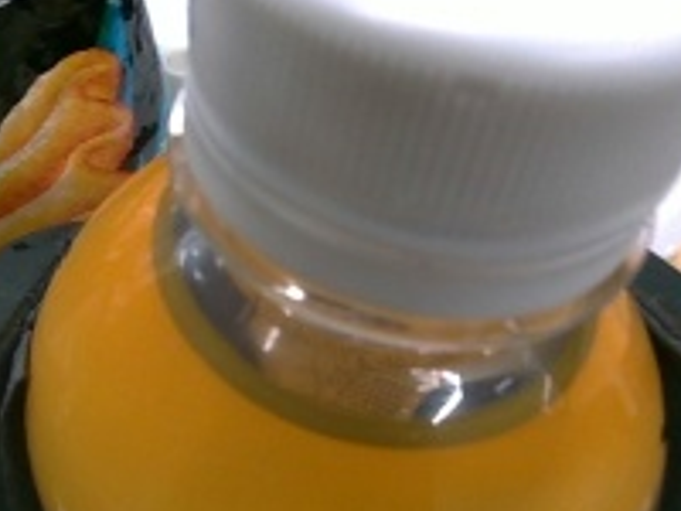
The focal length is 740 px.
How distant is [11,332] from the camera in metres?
0.073

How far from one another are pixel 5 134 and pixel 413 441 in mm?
106

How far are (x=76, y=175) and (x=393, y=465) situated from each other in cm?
11.1

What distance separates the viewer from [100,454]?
64 mm

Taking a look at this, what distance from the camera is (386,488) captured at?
0.061 metres

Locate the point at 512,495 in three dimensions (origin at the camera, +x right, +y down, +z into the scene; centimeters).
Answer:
(1.4, 2.0, 6.4)

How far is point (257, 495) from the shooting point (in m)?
0.061

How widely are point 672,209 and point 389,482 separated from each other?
25.7cm

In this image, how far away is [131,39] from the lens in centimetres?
15.8

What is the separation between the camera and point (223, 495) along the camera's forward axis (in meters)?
0.061

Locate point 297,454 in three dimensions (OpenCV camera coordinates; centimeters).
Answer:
(-0.4, 1.6, 6.1)

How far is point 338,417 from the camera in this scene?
61mm

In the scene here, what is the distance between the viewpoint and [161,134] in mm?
173

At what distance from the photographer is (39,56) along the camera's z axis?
13.5 cm

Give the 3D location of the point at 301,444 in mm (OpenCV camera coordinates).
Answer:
(-3, 15, 61)

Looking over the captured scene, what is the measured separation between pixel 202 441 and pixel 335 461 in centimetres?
1.1

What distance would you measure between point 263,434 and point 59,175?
104 millimetres
